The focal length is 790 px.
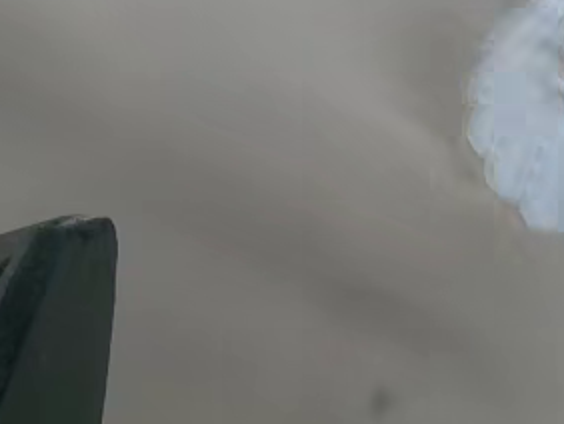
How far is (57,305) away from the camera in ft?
0.252

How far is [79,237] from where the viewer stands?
0.088 m

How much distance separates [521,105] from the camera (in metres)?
0.199

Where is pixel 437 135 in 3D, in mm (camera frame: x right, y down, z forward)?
(40, -20, 202)

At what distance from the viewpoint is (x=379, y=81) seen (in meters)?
0.212

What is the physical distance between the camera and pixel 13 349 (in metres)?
0.067

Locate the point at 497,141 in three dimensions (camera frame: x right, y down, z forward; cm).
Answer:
(5.4, -1.8, 19.6)

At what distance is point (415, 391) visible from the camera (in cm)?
14.5

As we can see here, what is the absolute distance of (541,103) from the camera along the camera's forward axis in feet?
0.652

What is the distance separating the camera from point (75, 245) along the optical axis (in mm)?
85

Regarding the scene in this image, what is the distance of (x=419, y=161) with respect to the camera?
19.6cm
